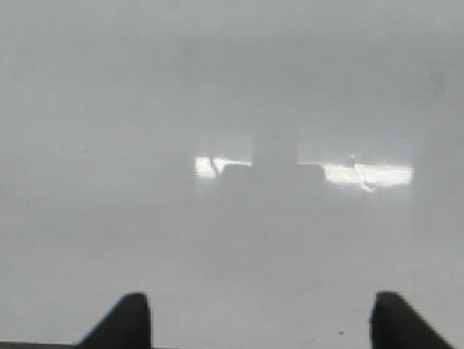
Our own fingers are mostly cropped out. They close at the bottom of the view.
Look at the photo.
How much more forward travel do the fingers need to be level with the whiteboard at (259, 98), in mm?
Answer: about 187 millimetres
